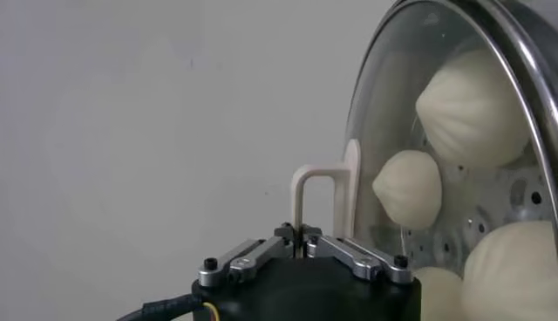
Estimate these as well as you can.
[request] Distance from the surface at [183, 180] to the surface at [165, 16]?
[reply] 10.6 in.
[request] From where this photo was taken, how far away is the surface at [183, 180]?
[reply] 19.9 in.
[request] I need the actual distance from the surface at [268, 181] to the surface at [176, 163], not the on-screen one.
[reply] 6.5 in.
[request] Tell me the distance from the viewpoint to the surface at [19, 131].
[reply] 18.9 in.
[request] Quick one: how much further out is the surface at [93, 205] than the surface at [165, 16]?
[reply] 2.9 in.
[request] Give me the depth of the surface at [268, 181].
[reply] 20.0 in.
